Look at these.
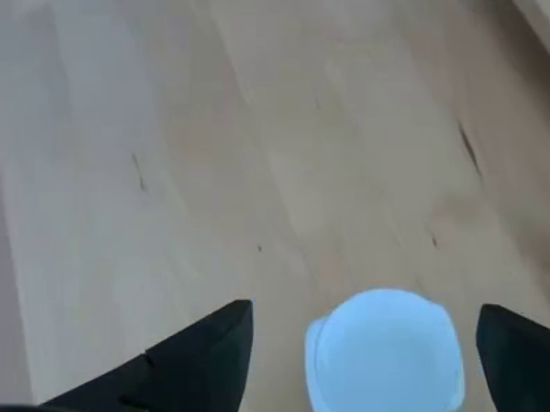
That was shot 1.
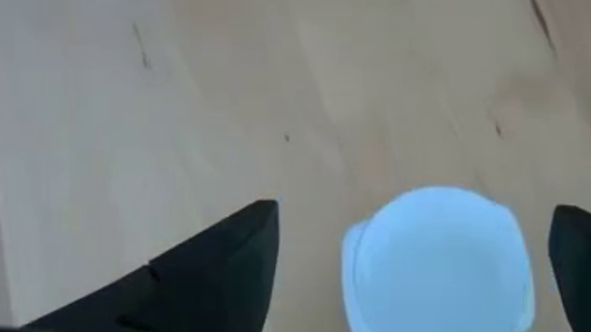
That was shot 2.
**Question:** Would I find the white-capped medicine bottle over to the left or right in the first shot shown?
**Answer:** Right

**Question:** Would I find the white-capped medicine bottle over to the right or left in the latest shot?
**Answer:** Right

